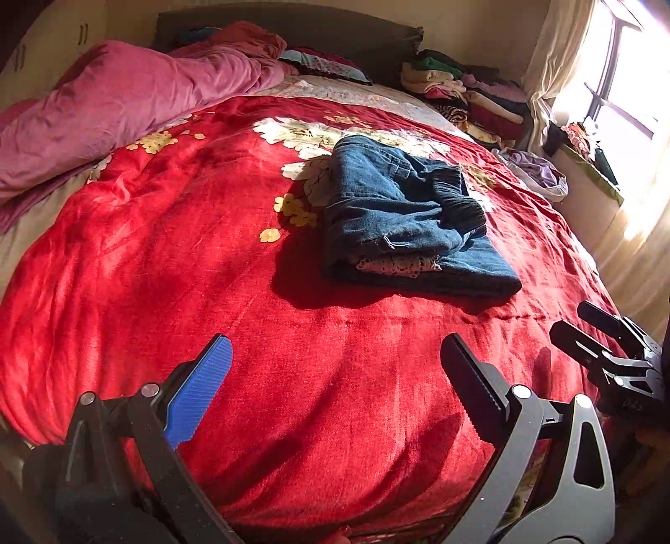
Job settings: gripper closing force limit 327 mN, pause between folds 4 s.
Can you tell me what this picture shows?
Black and gray grippers reach toward a bed with a red floral cover, where a folded piece of blue denim is lying.

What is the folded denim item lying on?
A red floral bed cover

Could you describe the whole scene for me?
A sunlit bedroom has a large bed with a red floral cover, a dark headboard and a bunched-up pink cover on the left. Folded blue denim lies on the bed, and stacks of folded fabric sit near the window with pale curtains on the right. Gripper jaws are visible along the bottom and right edges.

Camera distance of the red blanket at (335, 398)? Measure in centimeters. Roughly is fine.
13 cm

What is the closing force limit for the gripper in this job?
327 mN

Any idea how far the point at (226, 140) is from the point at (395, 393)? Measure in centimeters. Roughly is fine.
33 cm

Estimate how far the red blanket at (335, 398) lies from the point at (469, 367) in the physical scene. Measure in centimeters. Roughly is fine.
8 cm

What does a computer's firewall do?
Filters network traffic to block unwanted connections

